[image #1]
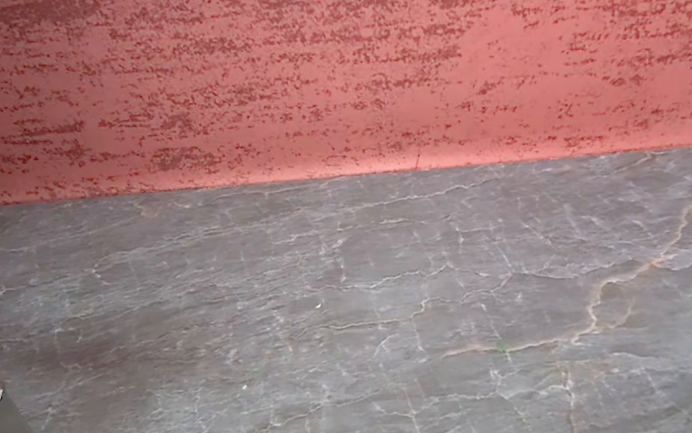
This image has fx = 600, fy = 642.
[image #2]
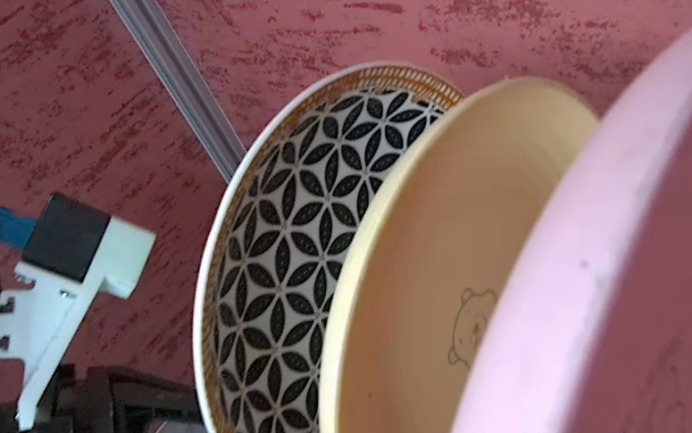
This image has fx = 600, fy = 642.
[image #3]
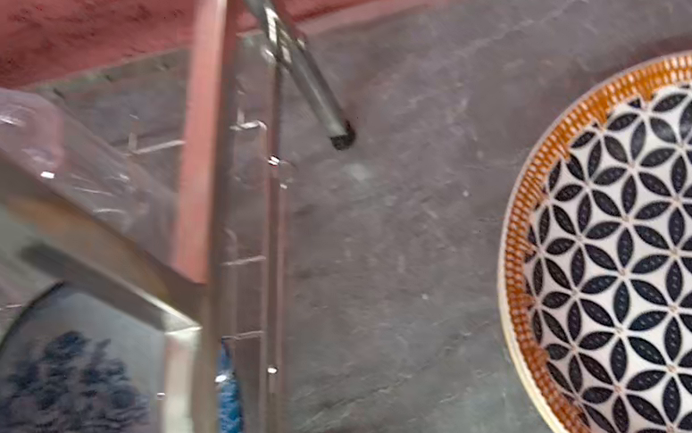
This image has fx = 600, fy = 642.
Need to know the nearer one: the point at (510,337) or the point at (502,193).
The point at (510,337)
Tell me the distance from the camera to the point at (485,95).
14.5 inches
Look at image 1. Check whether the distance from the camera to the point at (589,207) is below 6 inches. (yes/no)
No
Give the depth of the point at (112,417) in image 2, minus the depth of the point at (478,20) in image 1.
-6.5 inches
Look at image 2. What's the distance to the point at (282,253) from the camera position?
10.8 inches
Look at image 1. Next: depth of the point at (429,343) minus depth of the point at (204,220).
-5.4 inches
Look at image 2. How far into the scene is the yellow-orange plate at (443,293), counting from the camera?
9.4 inches
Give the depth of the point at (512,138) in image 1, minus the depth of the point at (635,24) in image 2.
4.7 inches
